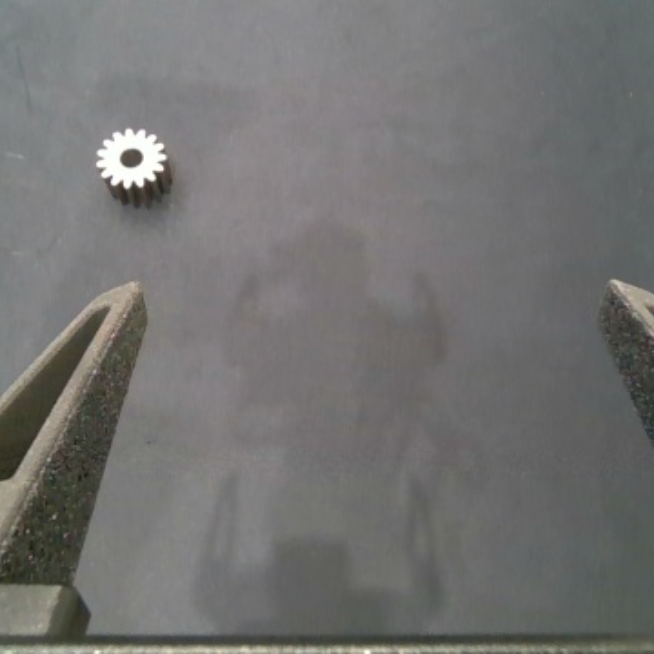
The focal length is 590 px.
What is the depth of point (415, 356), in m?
0.369
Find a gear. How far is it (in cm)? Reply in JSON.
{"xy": [135, 162], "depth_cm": 37.4}
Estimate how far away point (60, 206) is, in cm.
38.2
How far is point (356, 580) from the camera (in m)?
0.329
